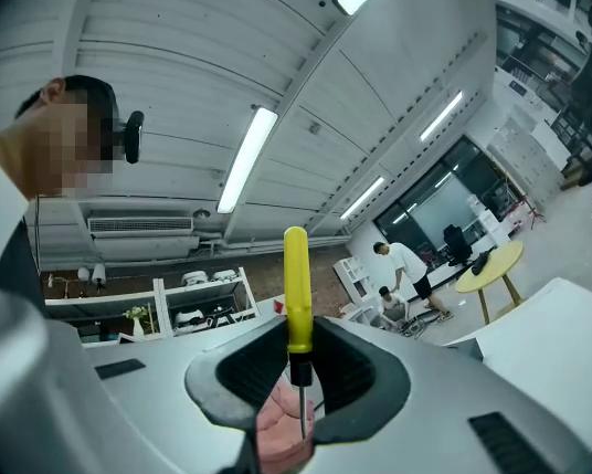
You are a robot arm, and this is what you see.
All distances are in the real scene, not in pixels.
Q: I'd like to know the distance between the point at (245, 123) and the point at (427, 140). No need to be exact.
A: 14 feet
Q: So how far away from us is the point at (313, 115) in this picture? No need to be exact.
A: 6 feet
Q: Which lies at the greater depth: the point at (205, 281) or the point at (245, 123)?
A: the point at (205, 281)
Q: distance between the point at (313, 115) and the point at (437, 244)? No need to be exact.
A: 14 feet
Q: Quick one: depth of the point at (437, 244)? No need to be exact.
A: 12 feet
Q: Please tell me the depth of the point at (446, 170) as seen from the camera. No need to be exact.
A: 11 feet
Q: What's the distance to the point at (427, 140) from the camera position? No need to be exact.
A: 10 feet
Q: Kindly provide the distance between the point at (185, 151) and the point at (205, 281). No need to be exact.
A: 5 feet
